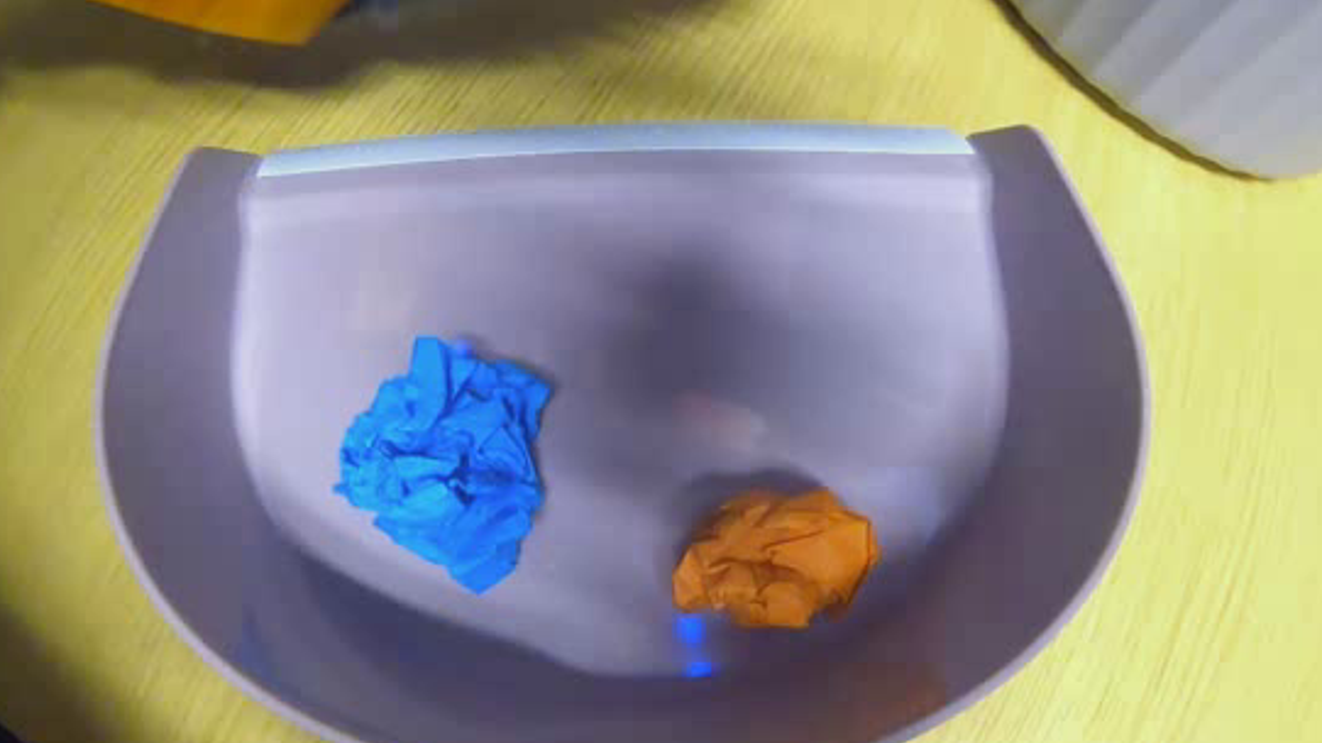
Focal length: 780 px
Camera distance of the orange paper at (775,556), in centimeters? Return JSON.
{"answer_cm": 15.3}
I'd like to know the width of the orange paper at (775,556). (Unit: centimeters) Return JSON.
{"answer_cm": 4.1}
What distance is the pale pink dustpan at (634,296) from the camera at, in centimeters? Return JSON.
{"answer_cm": 17.5}
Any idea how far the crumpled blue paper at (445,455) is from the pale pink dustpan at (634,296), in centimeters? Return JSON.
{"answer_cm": 5.8}
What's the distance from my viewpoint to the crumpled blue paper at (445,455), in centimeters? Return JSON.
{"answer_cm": 16.5}
